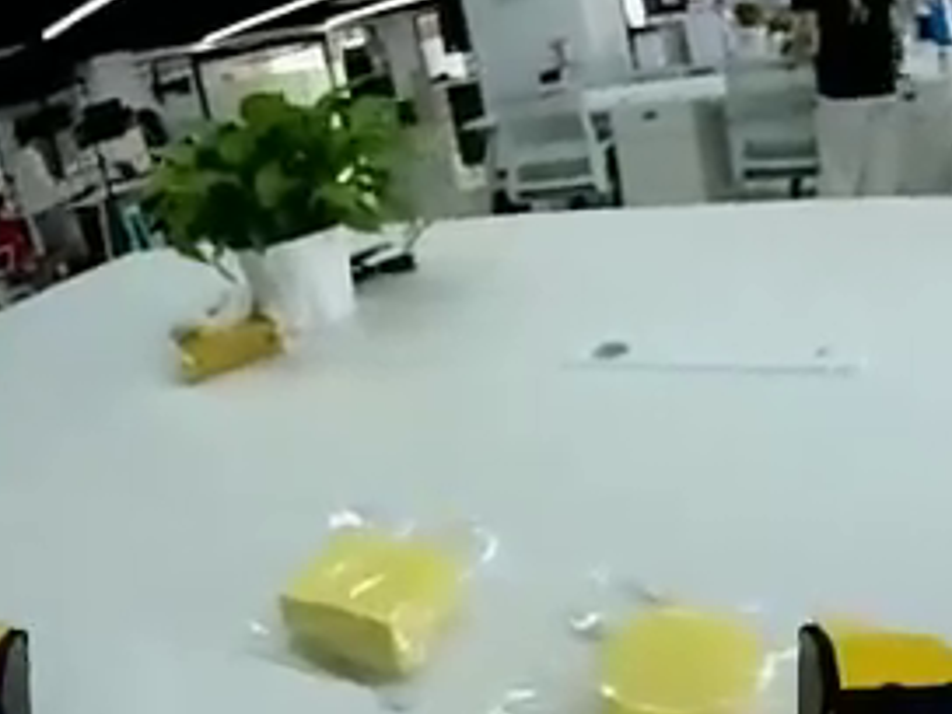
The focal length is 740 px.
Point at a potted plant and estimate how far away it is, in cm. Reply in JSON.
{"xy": [260, 194], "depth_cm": 84.5}
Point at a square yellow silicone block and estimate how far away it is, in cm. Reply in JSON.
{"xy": [372, 603], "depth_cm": 38.1}
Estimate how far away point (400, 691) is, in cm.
36.3
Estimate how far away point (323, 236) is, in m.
0.97
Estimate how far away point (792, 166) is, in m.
3.01
